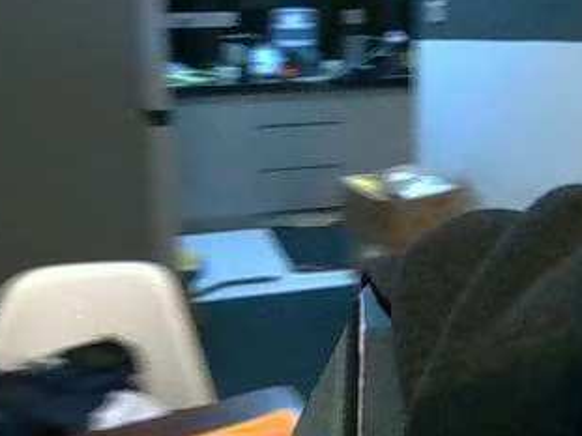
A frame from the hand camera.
The spot at x=169, y=347 or the spot at x=352, y=388, which one's closer?
Answer:
the spot at x=352, y=388
So how far away from us is the spot at x=109, y=414 in this picture?
Answer:
107cm
How far away from the viewer does the spot at x=579, y=227 sit?
Answer:
8cm
distance from camera to the spot at x=567, y=206?
Answer:
9cm
How much is the distance from the spot at x=169, y=347 to the spot at x=567, y=206?
Answer:
121cm
